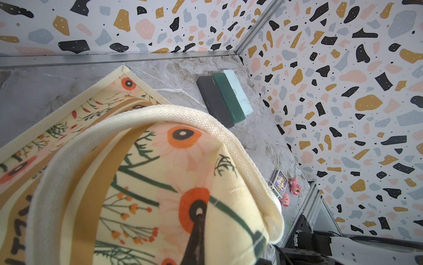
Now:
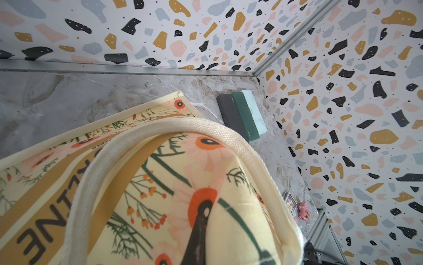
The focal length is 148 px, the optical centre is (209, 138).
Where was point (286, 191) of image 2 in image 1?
[277, 168]
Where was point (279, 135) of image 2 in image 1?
[266, 114]
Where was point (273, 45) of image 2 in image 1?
[252, 18]
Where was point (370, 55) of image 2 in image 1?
[352, 18]
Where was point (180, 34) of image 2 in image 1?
[144, 11]
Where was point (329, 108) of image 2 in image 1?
[314, 79]
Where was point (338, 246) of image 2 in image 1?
[330, 214]
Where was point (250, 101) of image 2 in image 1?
[233, 81]
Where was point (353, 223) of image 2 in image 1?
[343, 191]
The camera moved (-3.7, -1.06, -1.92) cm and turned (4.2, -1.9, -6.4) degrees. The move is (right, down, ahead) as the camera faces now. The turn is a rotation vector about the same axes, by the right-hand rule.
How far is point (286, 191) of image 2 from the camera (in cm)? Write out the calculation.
In image 1: (277, 168)
Lens distortion: small
Corrected for the turn = (277, 168) rotated by (-4.2, 1.9, 6.4) degrees = (280, 188)
Disparity in x = 280 − 286 = -6 px, too small to triangulate
Estimated depth ≈ 61.5 cm
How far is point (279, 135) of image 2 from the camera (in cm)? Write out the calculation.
In image 1: (266, 114)
Lens distortion: small
Corrected for the turn = (266, 114) rotated by (-4.2, 1.9, 6.4) degrees = (273, 132)
Disparity in x = 273 − 279 = -6 px, too small to triangulate
Estimated depth ≈ 71.8 cm
